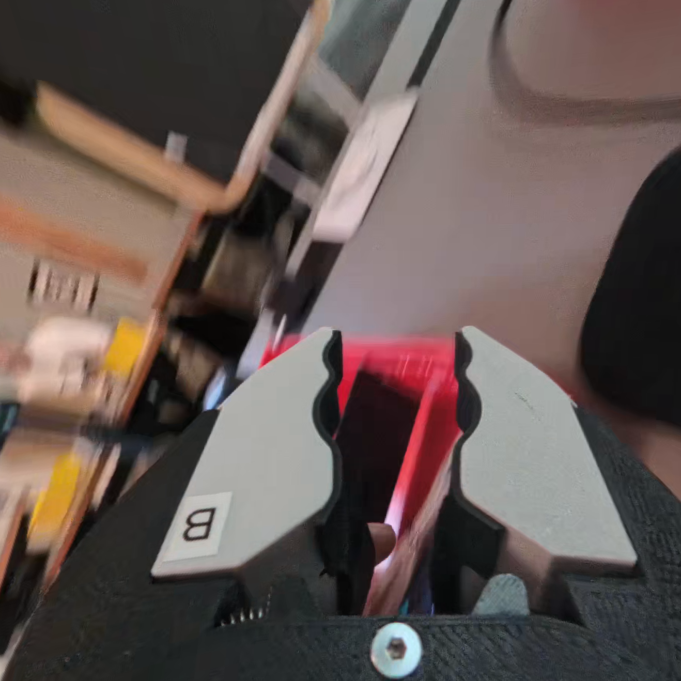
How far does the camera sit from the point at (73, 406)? Roughly 75.0 in.
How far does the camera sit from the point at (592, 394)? Roughly 9.5 in.
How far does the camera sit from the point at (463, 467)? Roughly 2.9 in.
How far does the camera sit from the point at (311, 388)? Roughly 3.9 in.
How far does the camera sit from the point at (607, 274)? Roughly 9.6 in.
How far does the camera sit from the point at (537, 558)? Roughly 2.3 in.
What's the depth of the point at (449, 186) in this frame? 18.2 in, roughly.
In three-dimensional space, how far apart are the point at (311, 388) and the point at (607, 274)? Approximately 9.2 in.
